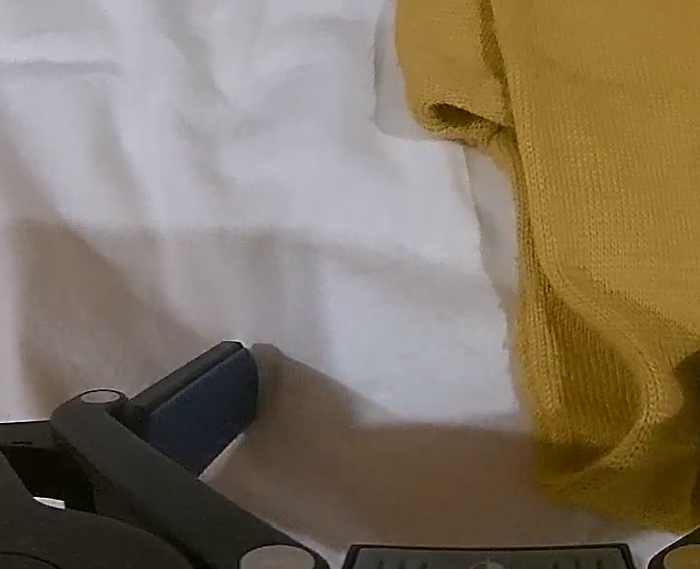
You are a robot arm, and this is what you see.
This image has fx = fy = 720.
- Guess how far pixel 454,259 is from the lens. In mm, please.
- About 136 millimetres.
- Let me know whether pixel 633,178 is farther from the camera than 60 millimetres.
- Yes.
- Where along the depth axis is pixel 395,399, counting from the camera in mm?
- About 127 millimetres.
